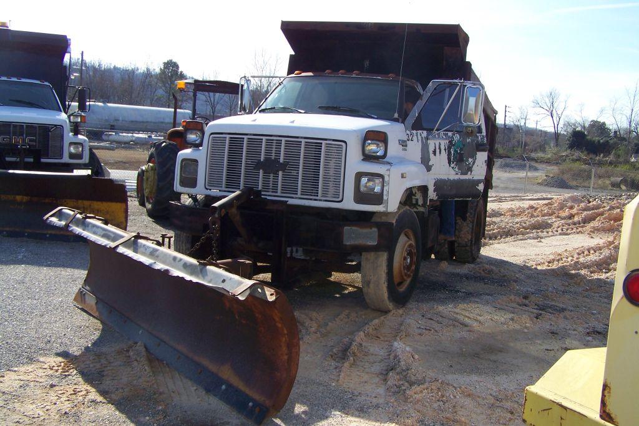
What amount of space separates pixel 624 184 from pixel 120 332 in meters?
26.5

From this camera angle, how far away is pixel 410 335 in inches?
210

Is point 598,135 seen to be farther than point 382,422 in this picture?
Yes

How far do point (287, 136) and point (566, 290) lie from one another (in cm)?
423

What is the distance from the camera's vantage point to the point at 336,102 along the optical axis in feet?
22.5

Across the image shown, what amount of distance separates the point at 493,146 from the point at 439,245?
2.47 metres

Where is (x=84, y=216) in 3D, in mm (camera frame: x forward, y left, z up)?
(5117, 1902, -30)

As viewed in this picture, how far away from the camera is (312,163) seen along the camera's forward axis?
221 inches

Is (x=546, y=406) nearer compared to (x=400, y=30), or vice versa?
(x=546, y=406)

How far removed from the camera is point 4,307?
17.8 feet

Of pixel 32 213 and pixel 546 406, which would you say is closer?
pixel 546 406

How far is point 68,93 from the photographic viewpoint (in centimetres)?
1275

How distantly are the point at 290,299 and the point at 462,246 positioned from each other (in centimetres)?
339

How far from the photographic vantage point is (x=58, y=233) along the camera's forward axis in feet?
26.8

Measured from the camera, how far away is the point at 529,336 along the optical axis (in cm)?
561

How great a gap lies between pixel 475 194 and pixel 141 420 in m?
5.58

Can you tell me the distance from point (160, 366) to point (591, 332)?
3876mm

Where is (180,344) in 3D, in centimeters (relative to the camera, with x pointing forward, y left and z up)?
(442, 97, -92)

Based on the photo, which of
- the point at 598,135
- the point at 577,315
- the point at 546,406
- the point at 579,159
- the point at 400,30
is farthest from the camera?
the point at 598,135

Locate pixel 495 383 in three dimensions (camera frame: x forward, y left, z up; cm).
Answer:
(438, -122, -119)

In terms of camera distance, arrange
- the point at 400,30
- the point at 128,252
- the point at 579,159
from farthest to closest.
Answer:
the point at 579,159 → the point at 400,30 → the point at 128,252

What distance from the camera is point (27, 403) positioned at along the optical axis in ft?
12.3

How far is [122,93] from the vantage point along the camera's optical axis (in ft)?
249
